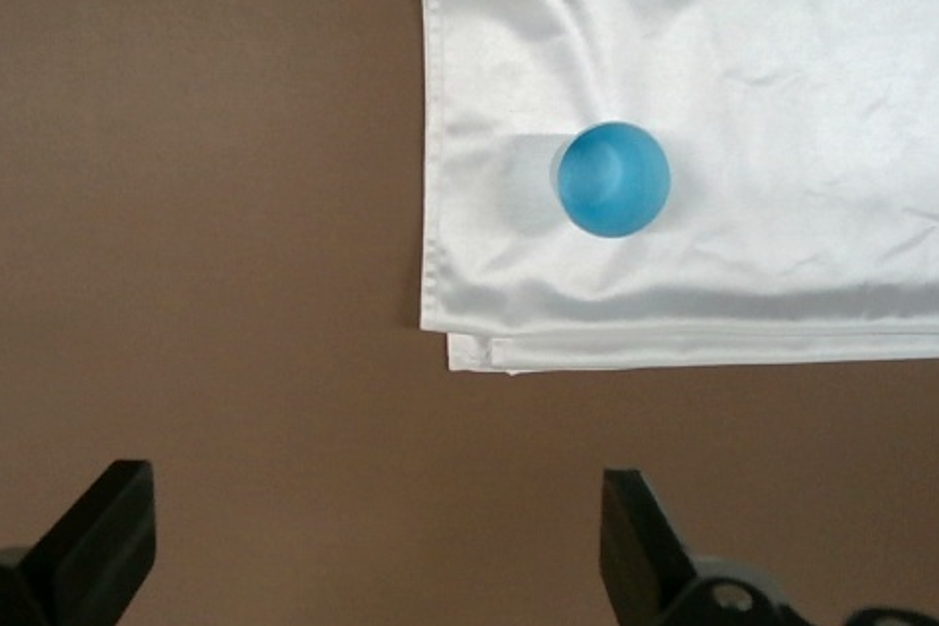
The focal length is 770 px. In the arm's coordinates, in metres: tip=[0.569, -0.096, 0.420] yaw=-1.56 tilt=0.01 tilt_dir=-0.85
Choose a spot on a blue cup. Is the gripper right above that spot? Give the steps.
Blue cup: at (611, 172)
Spot straight below the gripper: (412, 250)
Gap right in the picture ≈ 0.130 m
Gap up in the picture ≈ 0.059 m
Picture right, in the arm's axes = (cos(yaw), sin(yaw)) = (cos(-1.56), sin(-1.56)) = (0.011, -1.000)
Picture up, in the arm's axes = (-sin(yaw), cos(yaw)) = (1.000, 0.011)
Move = gap right × picture right + gap up × picture up = 0.130 × (0.011, -1.000) + 0.059 × (1.000, 0.011) = (0.060, -0.129) m
Target = tip + move = (0.569, -0.096) + (0.060, -0.129) = (0.629, -0.225) m
Distance to move = √(0.060² + (-0.129)²) = 0.142 m
Lined up (within 0.02 m)? 0.142 ≥ 0.02, so no
